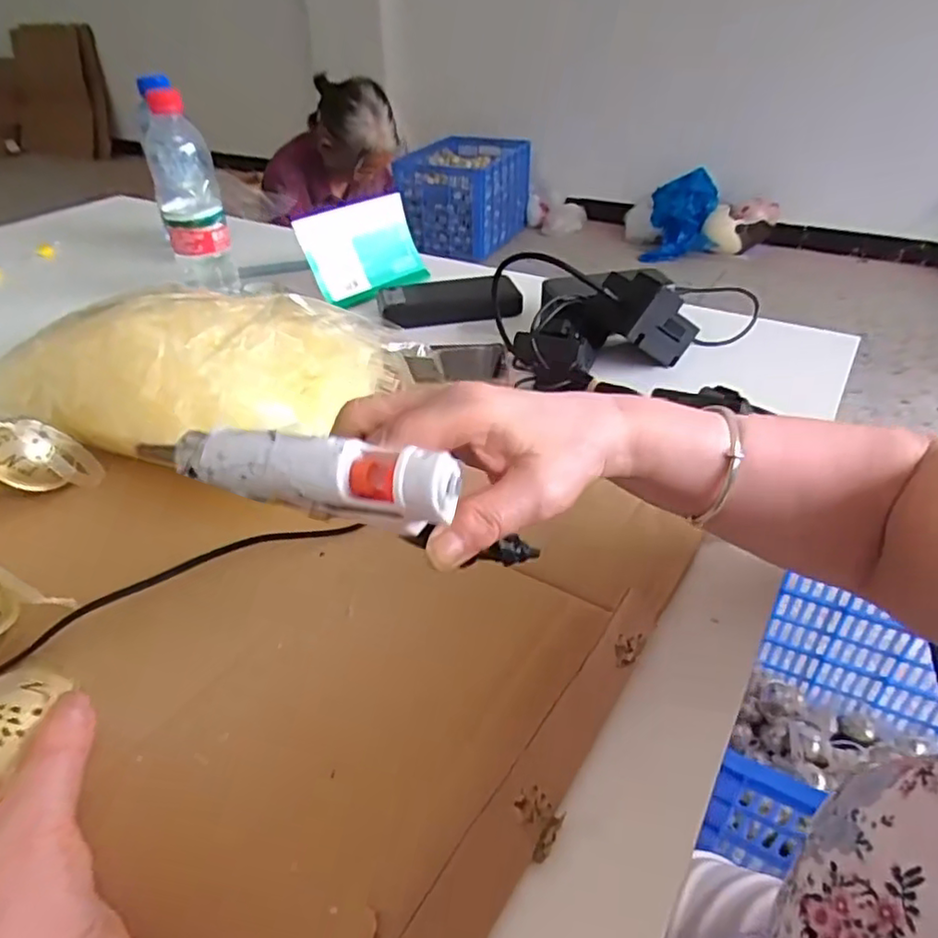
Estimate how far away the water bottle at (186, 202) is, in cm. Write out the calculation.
Edges: (162, 87), (214, 290)
Physical span ≈ 23.3 cm
Apparent span = √((214 - 162)² + (290 - 87)²) = 210 px
Focal length ≈ 660 px
Distance from the camera = focal length · physical span / apparent span = 660 · 23.3 / 210 = 73.2 cm
